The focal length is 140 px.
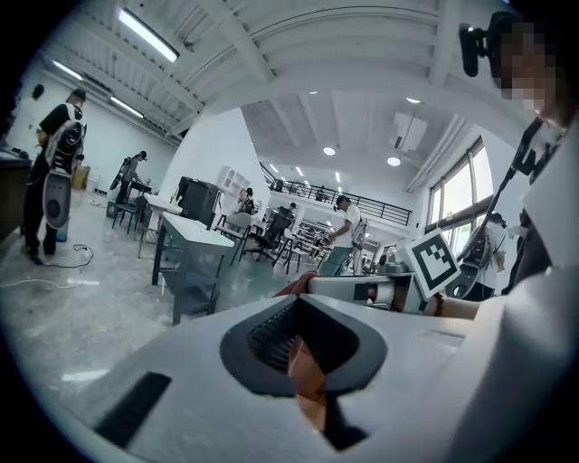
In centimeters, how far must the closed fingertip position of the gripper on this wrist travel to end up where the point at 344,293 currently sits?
7.9

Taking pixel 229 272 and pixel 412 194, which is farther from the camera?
pixel 412 194

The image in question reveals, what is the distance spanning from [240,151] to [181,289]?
159.10 inches

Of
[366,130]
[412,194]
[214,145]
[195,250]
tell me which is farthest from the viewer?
[412,194]

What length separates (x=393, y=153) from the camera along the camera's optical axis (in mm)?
4566

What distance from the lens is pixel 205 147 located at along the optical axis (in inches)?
102.68

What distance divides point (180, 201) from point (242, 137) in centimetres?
267.8

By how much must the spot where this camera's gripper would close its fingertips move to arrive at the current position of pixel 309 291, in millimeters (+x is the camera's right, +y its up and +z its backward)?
(15, -38, -70)

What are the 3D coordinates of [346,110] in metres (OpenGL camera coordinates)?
(1.900, 4.210, -3.889)

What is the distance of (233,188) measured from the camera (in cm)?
380.1

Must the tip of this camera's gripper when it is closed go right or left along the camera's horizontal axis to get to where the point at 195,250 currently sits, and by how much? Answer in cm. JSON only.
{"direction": "left", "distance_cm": 66.6}

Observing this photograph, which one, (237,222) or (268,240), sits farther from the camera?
(268,240)

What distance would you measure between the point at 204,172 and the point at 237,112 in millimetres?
1909

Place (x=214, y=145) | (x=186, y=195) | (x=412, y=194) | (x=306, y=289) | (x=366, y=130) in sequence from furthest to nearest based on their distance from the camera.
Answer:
1. (x=412, y=194)
2. (x=366, y=130)
3. (x=214, y=145)
4. (x=186, y=195)
5. (x=306, y=289)

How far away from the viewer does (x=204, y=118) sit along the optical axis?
1913mm

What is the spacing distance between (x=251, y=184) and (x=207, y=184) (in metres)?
2.549

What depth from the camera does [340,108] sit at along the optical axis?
12.691 ft

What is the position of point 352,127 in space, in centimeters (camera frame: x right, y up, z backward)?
(232.3, 395.0, -445.6)

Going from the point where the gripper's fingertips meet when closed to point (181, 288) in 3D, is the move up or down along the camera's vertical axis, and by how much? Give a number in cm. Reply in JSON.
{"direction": "down", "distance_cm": 38.2}

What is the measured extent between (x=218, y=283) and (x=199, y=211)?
5.428 ft

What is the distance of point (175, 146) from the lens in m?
3.414

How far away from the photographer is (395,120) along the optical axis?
115.74 inches

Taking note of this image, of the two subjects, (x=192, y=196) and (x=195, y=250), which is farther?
(x=192, y=196)

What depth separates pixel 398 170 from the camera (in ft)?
16.505

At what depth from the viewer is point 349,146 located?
18.093ft

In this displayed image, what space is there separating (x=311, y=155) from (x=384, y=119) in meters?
3.755

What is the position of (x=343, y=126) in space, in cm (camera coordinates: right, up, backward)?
(200.1, 405.6, -459.5)
